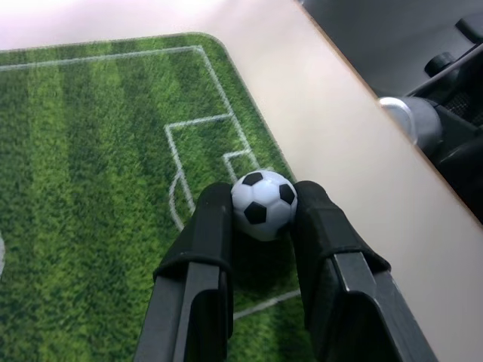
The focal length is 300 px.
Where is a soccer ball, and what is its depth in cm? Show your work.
Pixel: (263, 204)
Edges: (237, 181), (287, 225)
Size in pixels = sqrt((287 - 237)**2 + (225 - 181)**2) = 67 px
Actual size ~ 2.0 cm
Depth = focal length * actual size / size in pixels = 300 * 2.0 / 67 = 9.0 cm
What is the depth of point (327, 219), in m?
0.072
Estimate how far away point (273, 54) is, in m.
0.162
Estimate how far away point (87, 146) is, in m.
0.118
